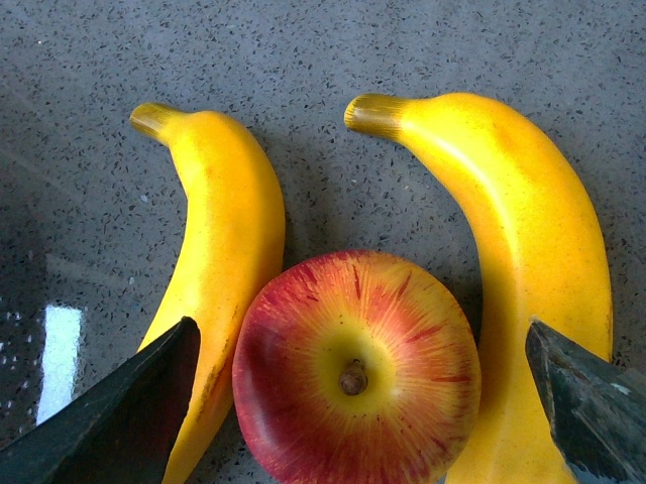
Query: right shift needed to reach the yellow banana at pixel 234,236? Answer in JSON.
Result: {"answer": false}
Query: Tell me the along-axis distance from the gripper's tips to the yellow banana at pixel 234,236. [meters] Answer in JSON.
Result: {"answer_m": 0.045}
